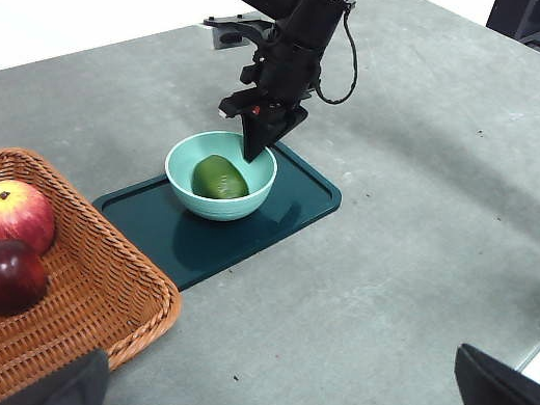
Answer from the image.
Which is nearer the gripper: the dark-green avocado, or the brown woven wicker basket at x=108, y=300?

the brown woven wicker basket

